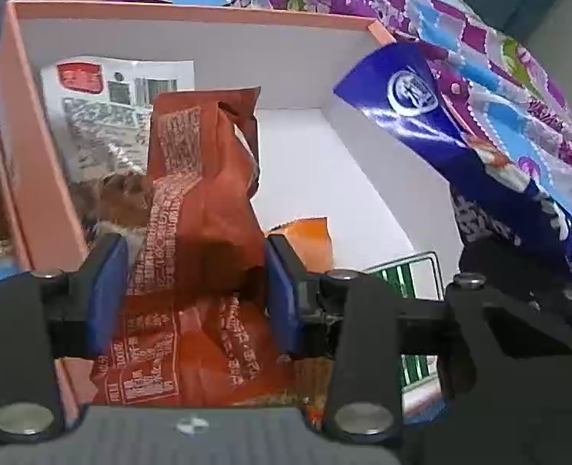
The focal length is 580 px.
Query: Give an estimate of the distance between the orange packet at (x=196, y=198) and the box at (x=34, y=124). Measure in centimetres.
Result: 17.2 centimetres.
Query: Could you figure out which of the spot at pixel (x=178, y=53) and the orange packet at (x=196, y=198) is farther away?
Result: The spot at pixel (x=178, y=53).
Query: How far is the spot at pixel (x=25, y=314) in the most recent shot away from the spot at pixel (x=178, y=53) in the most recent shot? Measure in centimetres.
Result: 37.1 centimetres.
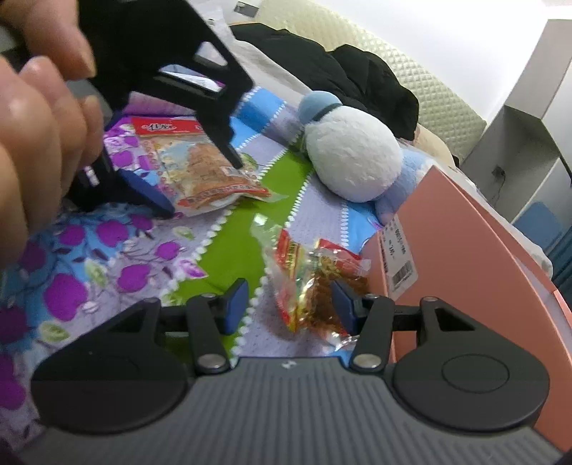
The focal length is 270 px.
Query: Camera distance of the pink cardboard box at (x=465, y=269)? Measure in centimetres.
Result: 12.1 centimetres.
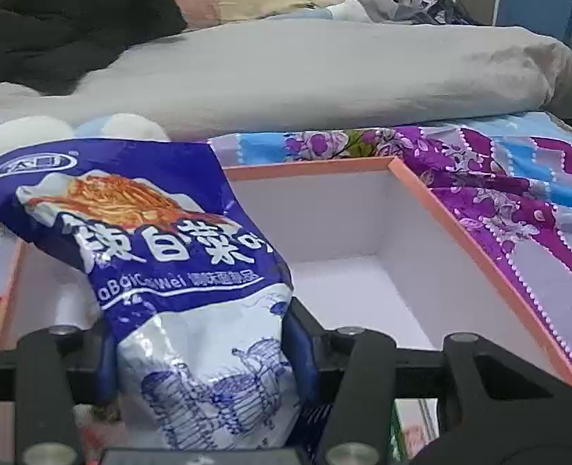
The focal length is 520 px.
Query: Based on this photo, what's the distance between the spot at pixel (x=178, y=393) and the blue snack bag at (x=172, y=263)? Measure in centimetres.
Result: 3.7 centimetres.
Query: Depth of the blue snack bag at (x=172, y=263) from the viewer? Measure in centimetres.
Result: 13.2 centimetres.
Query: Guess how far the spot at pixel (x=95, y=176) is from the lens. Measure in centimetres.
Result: 15.1 centimetres.
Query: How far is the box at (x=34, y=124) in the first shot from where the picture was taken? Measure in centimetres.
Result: 27.2 centimetres.
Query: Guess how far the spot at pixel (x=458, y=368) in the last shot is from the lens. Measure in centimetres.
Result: 8.6 centimetres.
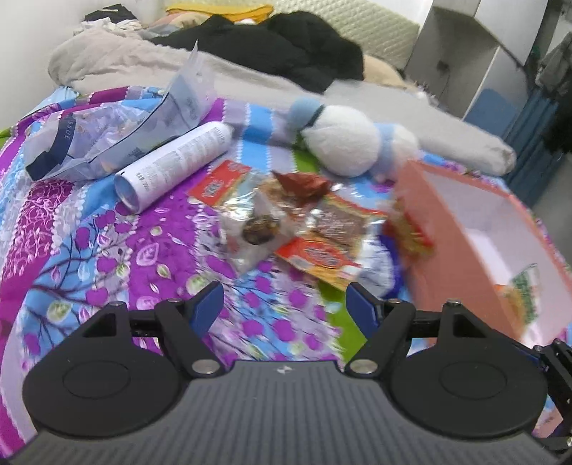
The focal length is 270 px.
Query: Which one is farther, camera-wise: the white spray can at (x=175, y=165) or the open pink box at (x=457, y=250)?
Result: The white spray can.
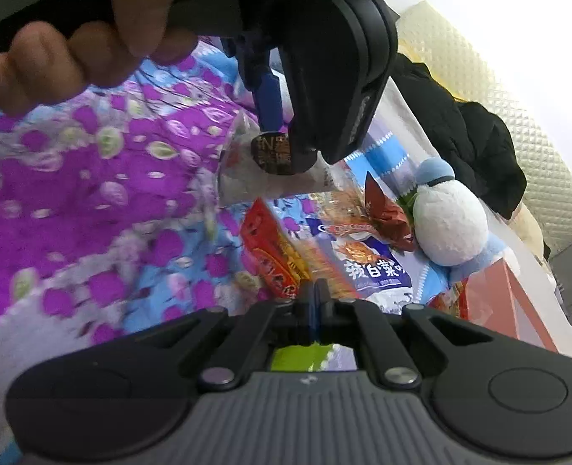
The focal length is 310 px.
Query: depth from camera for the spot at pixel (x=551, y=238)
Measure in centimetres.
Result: 147.2 centimetres.
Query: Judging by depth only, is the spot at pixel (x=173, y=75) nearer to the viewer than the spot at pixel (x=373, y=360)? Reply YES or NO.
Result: NO.
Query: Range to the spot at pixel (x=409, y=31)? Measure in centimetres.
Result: 150.7 centimetres.
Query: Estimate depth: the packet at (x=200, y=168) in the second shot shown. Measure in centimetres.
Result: 24.1 centimetres.
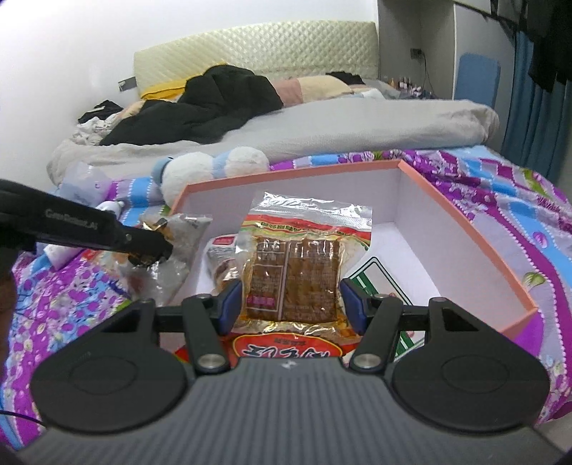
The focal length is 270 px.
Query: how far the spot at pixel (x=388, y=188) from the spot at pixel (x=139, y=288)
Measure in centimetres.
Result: 37.3 centimetres.
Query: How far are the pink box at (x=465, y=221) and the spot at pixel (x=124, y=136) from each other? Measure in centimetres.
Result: 91.6 centimetres.
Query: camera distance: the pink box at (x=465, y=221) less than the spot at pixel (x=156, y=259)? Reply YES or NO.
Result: NO.
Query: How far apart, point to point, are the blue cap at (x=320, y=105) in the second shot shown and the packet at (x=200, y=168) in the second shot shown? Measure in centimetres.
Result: 20.8 centimetres.
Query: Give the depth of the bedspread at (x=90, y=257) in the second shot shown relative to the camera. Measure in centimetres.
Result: 12.4 centimetres.
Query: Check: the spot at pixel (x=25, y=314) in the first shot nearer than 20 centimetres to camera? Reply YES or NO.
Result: YES.
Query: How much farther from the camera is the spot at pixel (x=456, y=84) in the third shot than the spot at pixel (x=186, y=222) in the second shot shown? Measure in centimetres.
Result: 65.8 centimetres.
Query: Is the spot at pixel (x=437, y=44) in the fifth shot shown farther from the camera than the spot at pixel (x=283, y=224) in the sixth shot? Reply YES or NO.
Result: YES.
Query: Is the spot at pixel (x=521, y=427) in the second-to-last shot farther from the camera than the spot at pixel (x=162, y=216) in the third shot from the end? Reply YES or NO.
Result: NO.
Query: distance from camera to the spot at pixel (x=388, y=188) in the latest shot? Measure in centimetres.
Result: 40.8 centimetres.
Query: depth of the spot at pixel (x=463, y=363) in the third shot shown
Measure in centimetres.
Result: 8.7 centimetres.
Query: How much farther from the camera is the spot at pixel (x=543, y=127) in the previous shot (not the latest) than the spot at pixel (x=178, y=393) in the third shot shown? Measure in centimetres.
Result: 124.5 centimetres.
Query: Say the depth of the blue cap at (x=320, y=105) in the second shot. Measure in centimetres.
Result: 35.8 centimetres.
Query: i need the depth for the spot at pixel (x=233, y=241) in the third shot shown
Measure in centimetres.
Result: 14.9 centimetres.
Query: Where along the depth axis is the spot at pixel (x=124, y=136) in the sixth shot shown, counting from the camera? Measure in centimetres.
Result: 71.6 centimetres.
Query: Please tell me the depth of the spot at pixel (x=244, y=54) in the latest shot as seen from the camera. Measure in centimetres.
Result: 158.2 centimetres.
